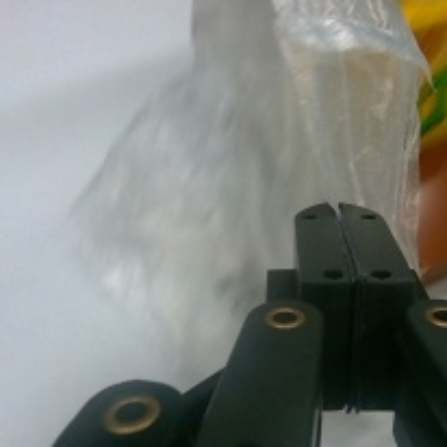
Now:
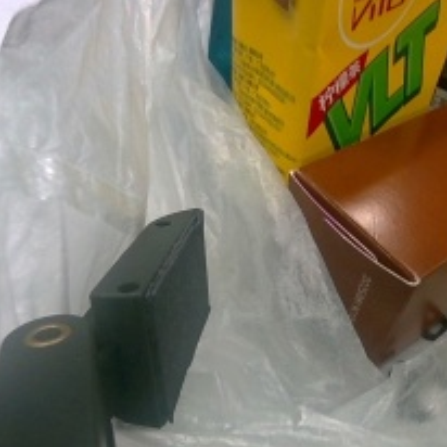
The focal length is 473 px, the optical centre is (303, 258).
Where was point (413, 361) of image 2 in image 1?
hidden
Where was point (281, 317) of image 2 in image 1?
hidden
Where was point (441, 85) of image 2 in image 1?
out of view
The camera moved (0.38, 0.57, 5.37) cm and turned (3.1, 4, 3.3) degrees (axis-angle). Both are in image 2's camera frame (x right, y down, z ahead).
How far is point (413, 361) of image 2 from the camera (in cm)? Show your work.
Match in image 1: hidden, so can't triangulate
Estimated depth ≈ 14.9 cm
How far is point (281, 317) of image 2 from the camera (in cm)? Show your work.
Match in image 1: hidden, so can't triangulate
Estimated depth ≈ 14.2 cm
